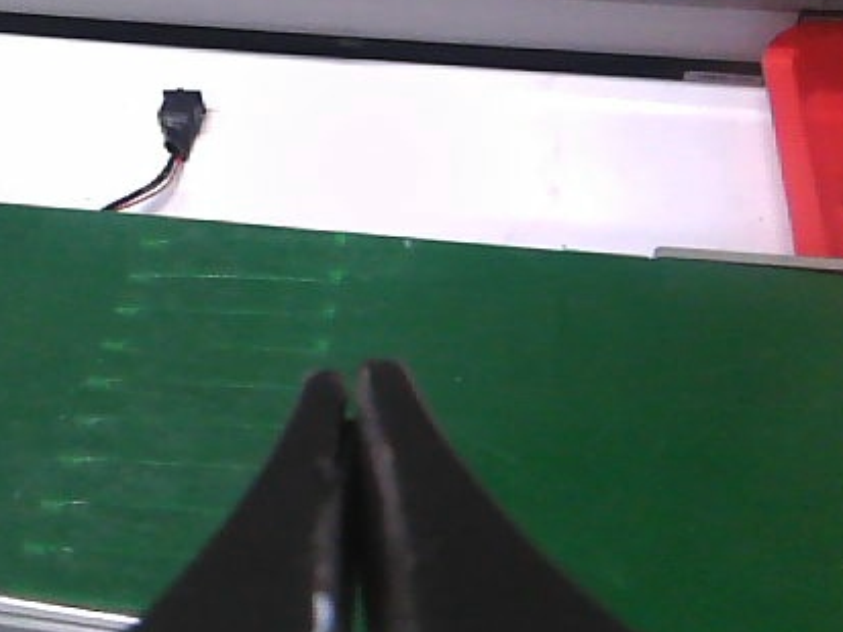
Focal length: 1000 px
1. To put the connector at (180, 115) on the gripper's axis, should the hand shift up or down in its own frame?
For pointing at the connector at (180, 115), the required vertical shift in the gripper's own frame is down.
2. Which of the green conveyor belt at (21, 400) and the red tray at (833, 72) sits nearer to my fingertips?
The green conveyor belt — that one's closer.
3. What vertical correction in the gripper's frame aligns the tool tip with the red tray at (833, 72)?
For the arm to point straight at the red tray at (833, 72), its up/down shift in the gripper frame is 2 in down.
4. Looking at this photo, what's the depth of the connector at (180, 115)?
20 in from the camera.
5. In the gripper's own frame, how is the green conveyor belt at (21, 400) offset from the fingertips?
Shift 4 in left, 5 in down and 8 in forward.
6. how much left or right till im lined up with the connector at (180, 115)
3 in left.
